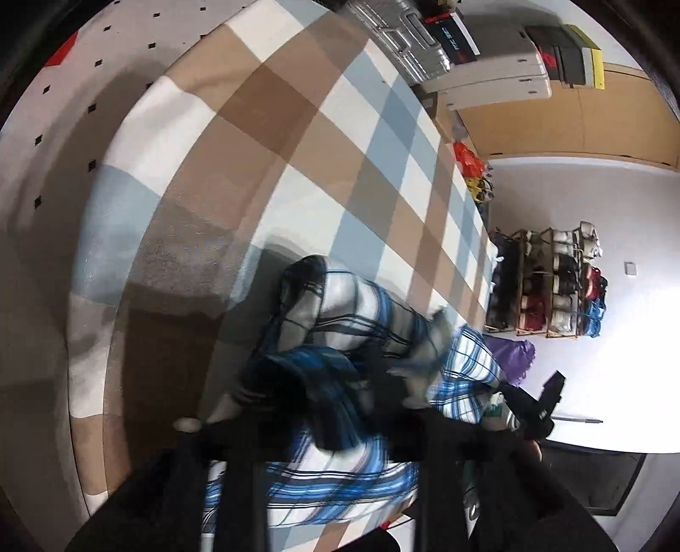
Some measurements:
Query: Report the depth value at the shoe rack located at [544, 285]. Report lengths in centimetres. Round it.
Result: Seen from the camera, the shoe rack located at [544, 285] lies at a depth of 115 centimeters.
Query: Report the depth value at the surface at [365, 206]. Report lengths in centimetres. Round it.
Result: Seen from the camera, the surface at [365, 206] lies at a depth of 22 centimeters.
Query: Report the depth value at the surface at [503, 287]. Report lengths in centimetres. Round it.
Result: Seen from the camera, the surface at [503, 287] lies at a depth of 132 centimeters.
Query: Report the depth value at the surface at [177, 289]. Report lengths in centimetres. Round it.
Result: Seen from the camera, the surface at [177, 289] lies at a depth of 12 centimeters.
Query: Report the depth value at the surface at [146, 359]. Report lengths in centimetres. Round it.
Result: Seen from the camera, the surface at [146, 359] lies at a depth of 11 centimeters.
